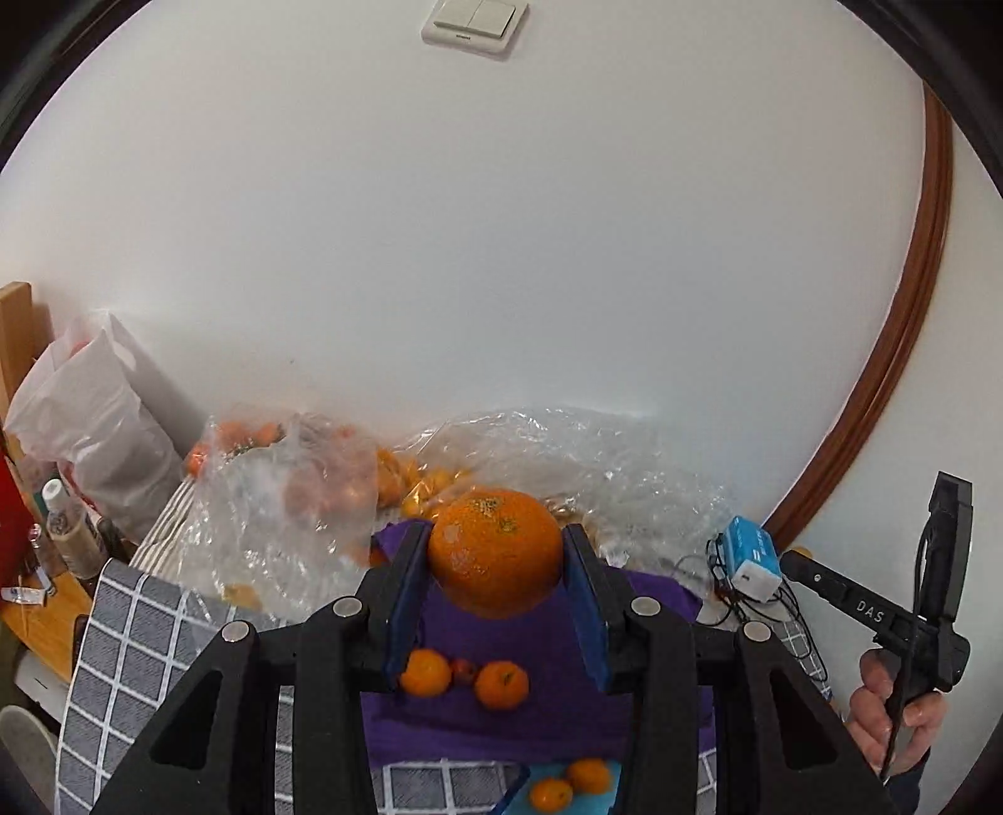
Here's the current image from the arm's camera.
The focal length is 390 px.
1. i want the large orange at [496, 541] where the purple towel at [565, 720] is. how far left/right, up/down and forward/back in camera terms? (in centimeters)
Right 5.9 cm / down 21.3 cm / forward 15.5 cm
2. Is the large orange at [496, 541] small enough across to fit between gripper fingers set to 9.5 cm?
Yes
